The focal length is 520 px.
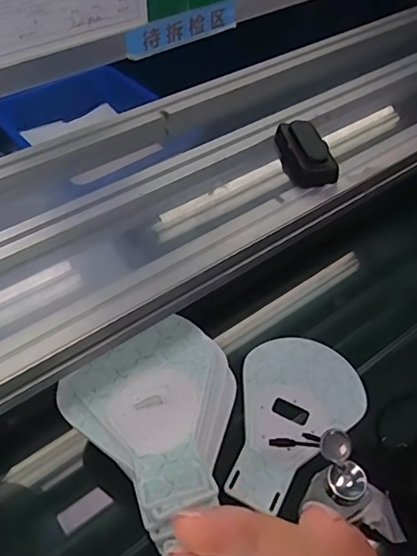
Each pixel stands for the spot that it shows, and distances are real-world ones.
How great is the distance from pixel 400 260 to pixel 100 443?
1.167 metres

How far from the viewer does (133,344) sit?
2.220 ft

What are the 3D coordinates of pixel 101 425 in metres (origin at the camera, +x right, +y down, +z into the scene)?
(-0.124, 0.171, 0.612)

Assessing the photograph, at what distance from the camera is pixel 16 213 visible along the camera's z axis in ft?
3.278

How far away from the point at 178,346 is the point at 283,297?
1237 millimetres

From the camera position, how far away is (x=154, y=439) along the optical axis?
1.939 feet

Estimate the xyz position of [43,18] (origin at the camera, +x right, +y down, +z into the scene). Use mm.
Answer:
(-133, -209, 403)

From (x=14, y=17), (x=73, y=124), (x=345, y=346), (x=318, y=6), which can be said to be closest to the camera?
(x=14, y=17)

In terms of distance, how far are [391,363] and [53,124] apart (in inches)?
53.64

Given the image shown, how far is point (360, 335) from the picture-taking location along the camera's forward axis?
5.931ft

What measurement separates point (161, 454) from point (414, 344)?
1375mm

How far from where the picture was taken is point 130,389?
64.7 centimetres

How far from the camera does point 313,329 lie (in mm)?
1897

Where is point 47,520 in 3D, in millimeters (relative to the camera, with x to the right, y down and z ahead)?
(-289, 433, 951)

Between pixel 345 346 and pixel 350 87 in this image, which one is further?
pixel 345 346

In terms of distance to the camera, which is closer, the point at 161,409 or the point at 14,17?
the point at 14,17

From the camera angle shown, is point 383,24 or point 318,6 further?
point 318,6

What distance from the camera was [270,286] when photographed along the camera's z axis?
186.8 centimetres

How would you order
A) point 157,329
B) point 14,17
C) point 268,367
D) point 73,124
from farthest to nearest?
point 73,124 → point 268,367 → point 157,329 → point 14,17

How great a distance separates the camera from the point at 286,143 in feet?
2.032

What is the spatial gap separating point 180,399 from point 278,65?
0.552 m

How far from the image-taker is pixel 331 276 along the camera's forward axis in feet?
5.644

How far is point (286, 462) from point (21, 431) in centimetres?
55.1
